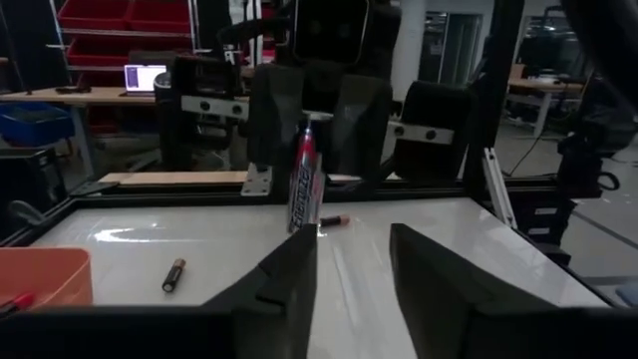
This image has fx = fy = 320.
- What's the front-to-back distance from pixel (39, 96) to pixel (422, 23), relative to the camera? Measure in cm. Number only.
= 184
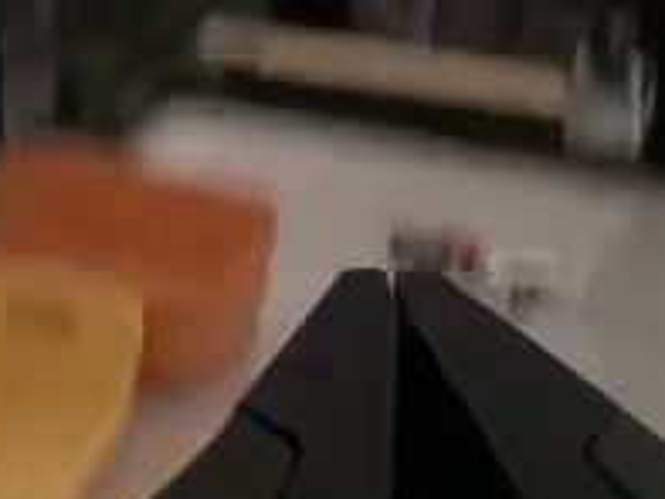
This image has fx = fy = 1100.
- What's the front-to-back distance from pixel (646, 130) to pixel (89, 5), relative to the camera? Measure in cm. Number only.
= 297
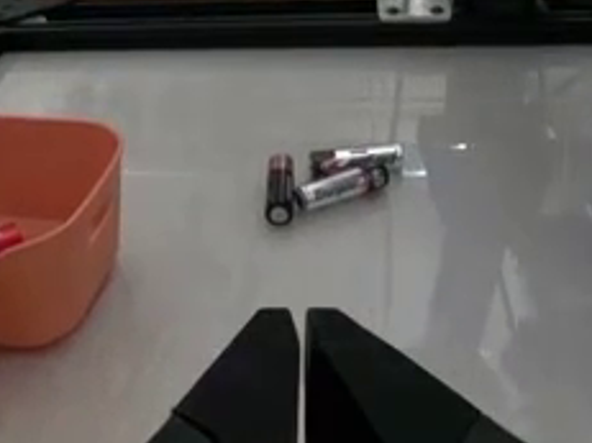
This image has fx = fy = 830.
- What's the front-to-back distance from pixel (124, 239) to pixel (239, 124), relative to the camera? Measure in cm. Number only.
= 10
